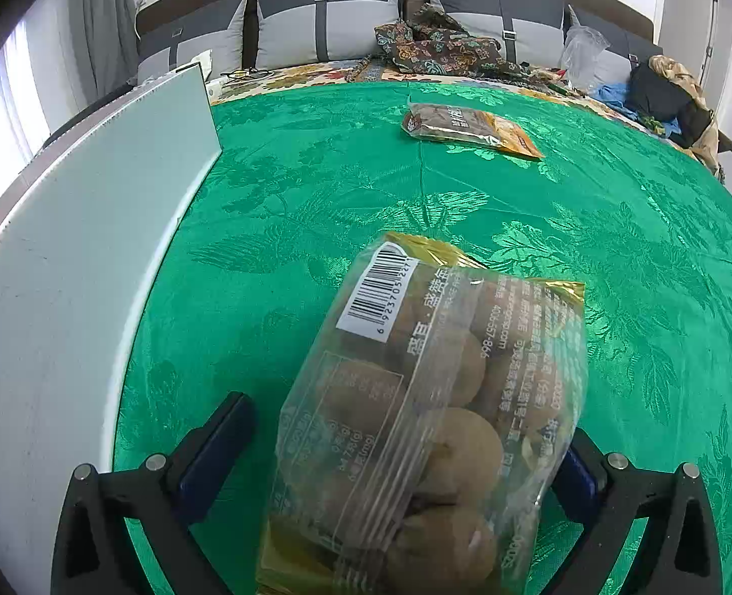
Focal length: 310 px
<question>Tell me the distance from the viewpoint to pixel <217, 307>. I need it in mm. A rough figure will do. Digits only.</question>
<answer>143</answer>
<question>Give the depth of pixel <539, 133> relative to the camera. I need it in mm. A rough figure will do. Digits only.</question>
<answer>265</answer>
<question>How much distance separates the camera from pixel <482, 231> (mm)? A rough figure will do. Digits only.</question>
<answer>166</answer>
<question>Estimate depth: pixel <306, 265>. I need it in mm. A rough figure will do. Digits only.</question>
<answer>156</answer>
